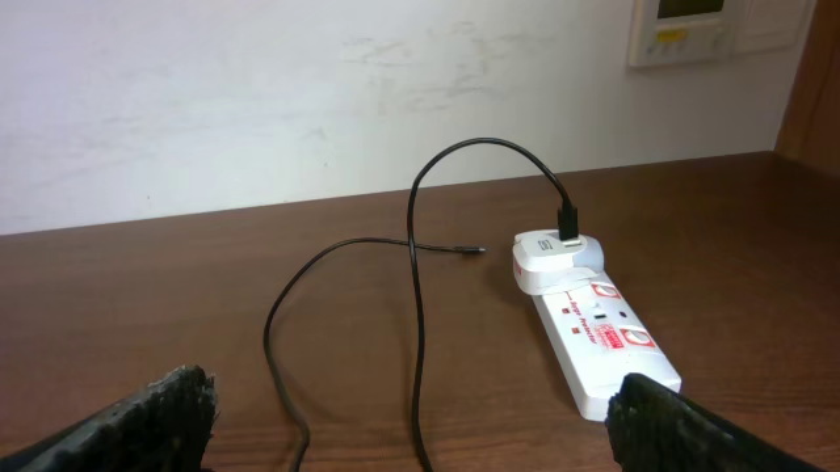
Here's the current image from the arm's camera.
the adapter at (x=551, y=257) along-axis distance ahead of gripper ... 23.3 cm
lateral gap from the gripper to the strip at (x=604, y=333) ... right 13.4 cm
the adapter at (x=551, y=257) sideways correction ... right 10.7 cm
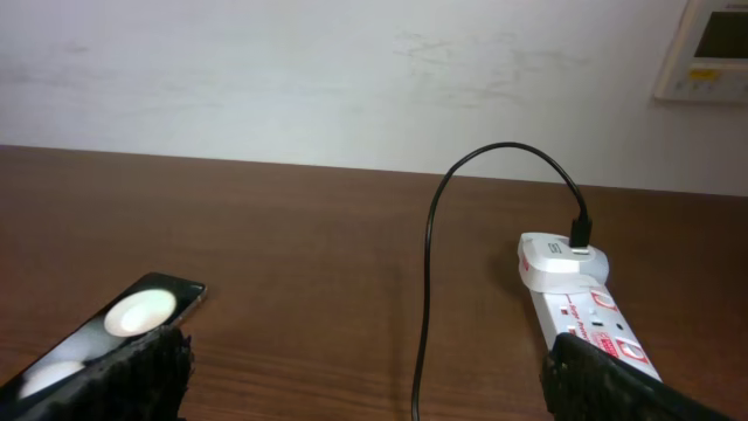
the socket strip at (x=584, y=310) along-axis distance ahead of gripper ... 18.3 cm
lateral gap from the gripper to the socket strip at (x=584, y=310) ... right 17.9 cm
